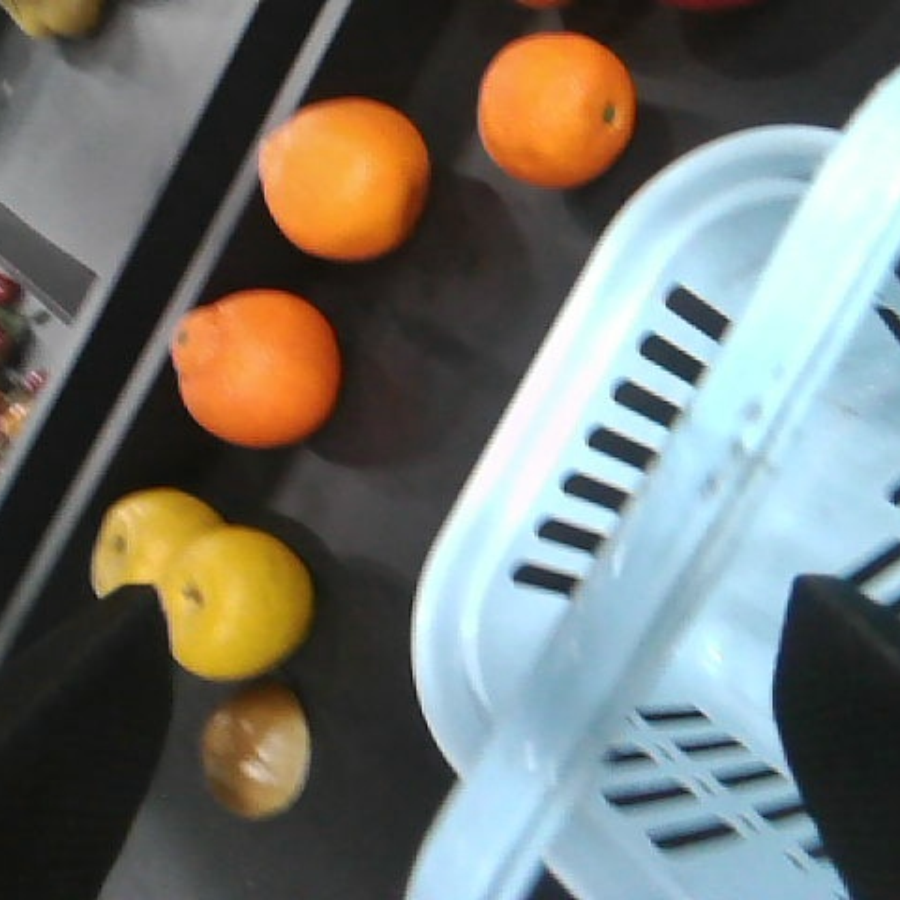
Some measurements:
Relative position in the image: is the basket at (818, 360) right or left of the orange at (342, 167)? Right
Looking at the gripper camera image, is the orange at (342, 167) narrower than 20 centimeters? Yes
When the basket at (818, 360) is the comparison point, does the orange at (342, 167) sit closer to the camera or farther from it? Farther
